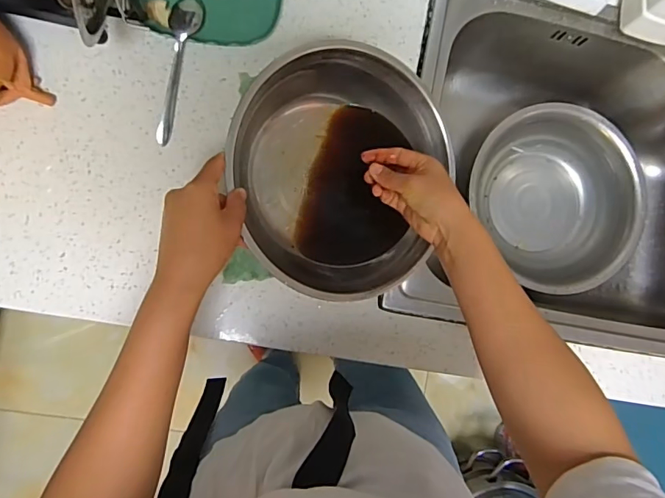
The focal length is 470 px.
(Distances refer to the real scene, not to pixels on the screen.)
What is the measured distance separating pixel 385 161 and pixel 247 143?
0.140 metres

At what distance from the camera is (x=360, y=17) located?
0.567 metres

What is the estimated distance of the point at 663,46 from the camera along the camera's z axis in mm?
604

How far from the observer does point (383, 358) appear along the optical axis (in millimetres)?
572

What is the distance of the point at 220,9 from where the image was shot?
53.8 centimetres

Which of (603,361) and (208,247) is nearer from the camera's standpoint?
(208,247)

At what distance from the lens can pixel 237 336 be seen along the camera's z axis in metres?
0.551

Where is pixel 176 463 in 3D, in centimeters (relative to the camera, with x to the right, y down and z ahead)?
(-16.4, 22.4, 49.7)

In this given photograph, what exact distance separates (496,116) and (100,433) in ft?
2.333

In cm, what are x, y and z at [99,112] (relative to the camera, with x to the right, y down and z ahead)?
(-25.9, -15.3, 52.8)

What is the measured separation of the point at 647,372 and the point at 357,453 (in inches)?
17.04

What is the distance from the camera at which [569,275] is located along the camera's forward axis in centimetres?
75.1

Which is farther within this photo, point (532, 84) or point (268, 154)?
point (532, 84)

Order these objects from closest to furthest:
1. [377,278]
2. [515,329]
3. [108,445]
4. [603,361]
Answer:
[108,445]
[515,329]
[377,278]
[603,361]

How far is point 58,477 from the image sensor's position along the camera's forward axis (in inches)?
12.78

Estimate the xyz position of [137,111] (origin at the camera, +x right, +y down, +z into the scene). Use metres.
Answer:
(-0.219, -0.155, 0.534)

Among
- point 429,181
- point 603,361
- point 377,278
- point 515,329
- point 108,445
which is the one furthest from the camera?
point 603,361

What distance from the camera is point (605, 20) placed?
602 millimetres

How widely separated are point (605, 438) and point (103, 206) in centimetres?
51.7

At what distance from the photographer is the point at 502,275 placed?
0.406 metres

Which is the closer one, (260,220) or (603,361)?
(260,220)

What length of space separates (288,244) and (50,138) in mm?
284

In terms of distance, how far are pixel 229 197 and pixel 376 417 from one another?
0.275 metres
